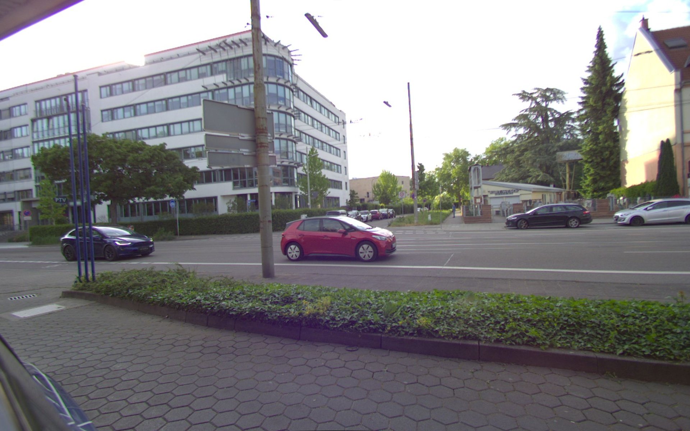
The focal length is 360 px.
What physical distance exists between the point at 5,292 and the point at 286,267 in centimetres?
748

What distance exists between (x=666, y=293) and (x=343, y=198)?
6542 centimetres

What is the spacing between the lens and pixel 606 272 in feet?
28.1

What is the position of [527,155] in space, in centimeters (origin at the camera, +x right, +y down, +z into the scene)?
(3602, -1091, 6881)

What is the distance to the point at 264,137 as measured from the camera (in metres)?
9.27

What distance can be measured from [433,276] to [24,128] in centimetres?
6721

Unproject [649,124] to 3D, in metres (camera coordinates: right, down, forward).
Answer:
(26.49, -7.49, 30.63)

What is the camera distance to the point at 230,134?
8948mm

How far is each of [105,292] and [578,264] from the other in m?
11.2

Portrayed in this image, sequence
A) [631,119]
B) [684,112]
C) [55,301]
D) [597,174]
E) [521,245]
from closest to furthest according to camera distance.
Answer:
[55,301]
[521,245]
[684,112]
[631,119]
[597,174]

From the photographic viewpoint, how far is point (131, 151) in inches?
1203

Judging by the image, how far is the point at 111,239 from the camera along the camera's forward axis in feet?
56.6

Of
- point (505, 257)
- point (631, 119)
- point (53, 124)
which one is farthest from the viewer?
point (53, 124)

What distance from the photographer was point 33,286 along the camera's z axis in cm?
1040

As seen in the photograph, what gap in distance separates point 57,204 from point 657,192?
59226mm

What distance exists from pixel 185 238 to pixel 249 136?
26198 mm

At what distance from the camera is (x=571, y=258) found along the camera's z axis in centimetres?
1034

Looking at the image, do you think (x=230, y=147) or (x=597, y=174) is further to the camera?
(x=597, y=174)

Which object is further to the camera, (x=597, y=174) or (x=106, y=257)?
(x=597, y=174)

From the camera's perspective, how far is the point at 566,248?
1222cm

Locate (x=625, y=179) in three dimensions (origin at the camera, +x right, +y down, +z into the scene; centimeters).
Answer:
(2917, -344, 3662)

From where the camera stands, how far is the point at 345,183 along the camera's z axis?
7270cm
